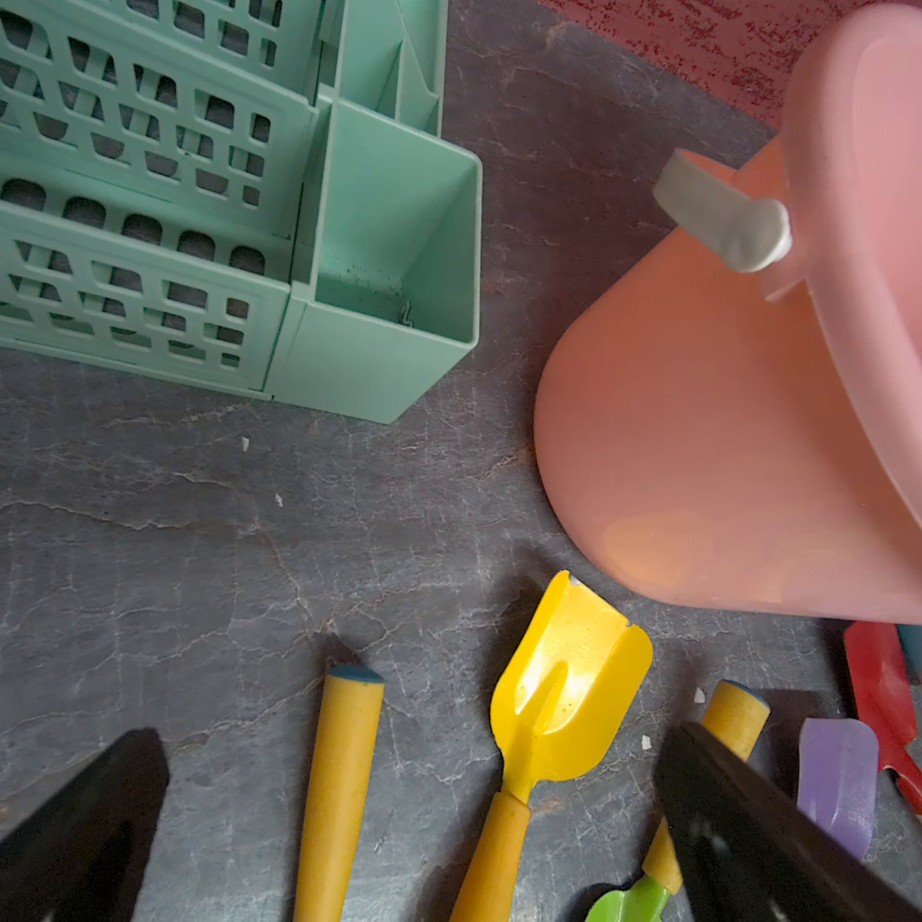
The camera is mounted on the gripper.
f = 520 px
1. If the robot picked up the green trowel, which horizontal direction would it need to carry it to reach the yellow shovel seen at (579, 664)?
Left.
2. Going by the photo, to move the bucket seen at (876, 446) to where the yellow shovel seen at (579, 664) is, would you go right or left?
Left.
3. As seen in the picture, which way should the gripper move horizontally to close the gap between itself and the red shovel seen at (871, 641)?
Right.
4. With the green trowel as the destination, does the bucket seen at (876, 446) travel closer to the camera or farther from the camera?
Farther.
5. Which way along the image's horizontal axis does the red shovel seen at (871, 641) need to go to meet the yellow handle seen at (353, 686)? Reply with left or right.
Left.
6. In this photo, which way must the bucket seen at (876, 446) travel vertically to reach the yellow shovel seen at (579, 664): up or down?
Down.
